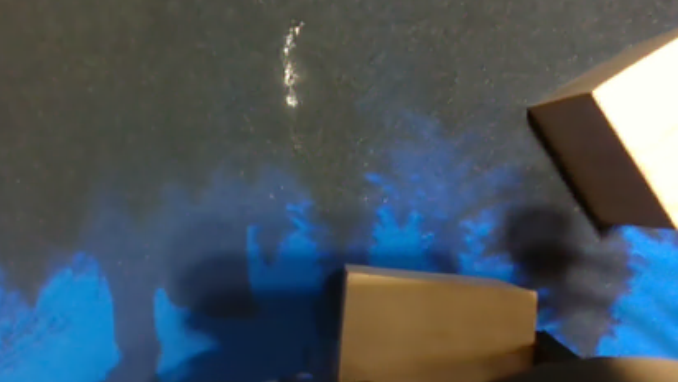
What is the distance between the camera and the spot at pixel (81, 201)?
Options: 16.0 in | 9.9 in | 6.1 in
9.9 in
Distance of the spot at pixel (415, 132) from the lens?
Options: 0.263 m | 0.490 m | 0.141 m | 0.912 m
0.263 m
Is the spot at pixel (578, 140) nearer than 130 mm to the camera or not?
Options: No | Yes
No
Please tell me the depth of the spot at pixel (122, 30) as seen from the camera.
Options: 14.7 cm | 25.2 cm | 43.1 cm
25.2 cm
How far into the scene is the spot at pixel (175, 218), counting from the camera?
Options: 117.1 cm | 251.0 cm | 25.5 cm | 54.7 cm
25.5 cm
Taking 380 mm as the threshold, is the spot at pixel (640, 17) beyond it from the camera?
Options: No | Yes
No
